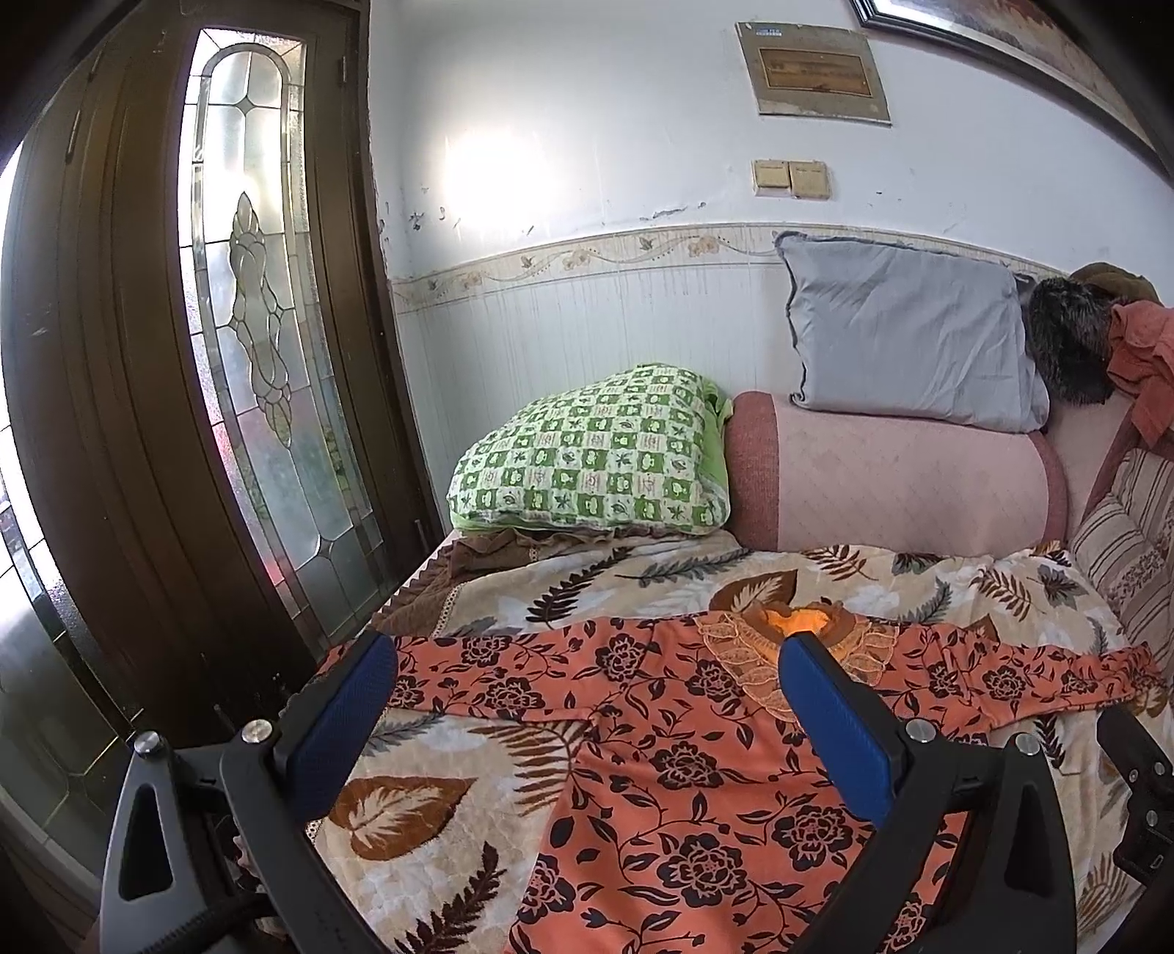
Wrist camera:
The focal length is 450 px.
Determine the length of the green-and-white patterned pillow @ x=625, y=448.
0.493 m

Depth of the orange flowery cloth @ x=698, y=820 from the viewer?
0.326 m

